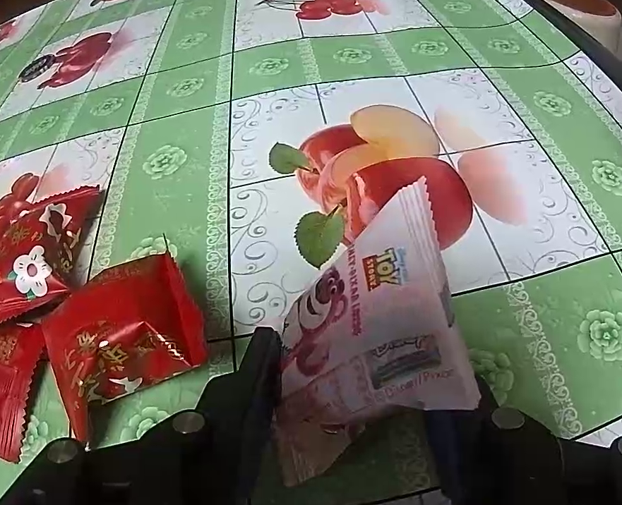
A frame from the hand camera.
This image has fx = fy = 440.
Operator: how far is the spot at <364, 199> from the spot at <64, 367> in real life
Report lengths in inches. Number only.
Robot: 4.8
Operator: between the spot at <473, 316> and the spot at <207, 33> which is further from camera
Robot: spot at <207, 33>
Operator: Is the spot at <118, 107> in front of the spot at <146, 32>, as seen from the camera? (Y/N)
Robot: Y
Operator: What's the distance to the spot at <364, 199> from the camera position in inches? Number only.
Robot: 6.6
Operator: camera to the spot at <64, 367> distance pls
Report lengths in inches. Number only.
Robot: 4.4
